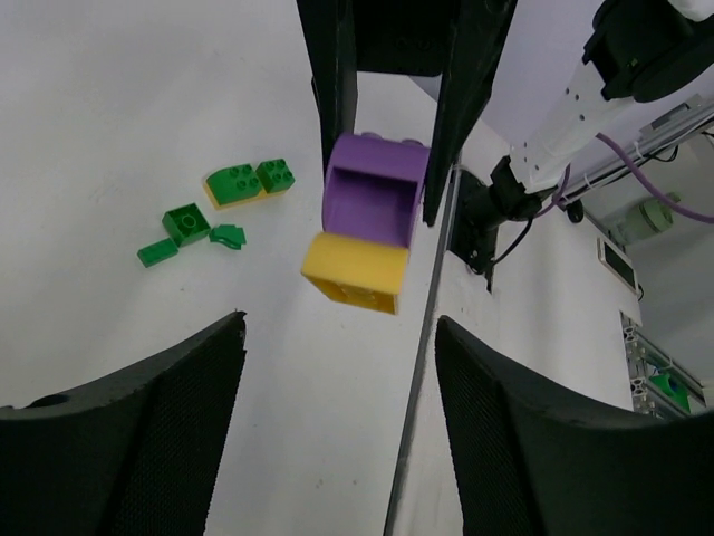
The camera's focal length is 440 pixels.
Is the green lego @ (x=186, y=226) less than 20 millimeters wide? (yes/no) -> No
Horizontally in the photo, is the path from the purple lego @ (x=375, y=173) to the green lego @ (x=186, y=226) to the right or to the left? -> Left
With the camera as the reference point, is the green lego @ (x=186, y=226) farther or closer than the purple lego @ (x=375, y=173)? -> Farther
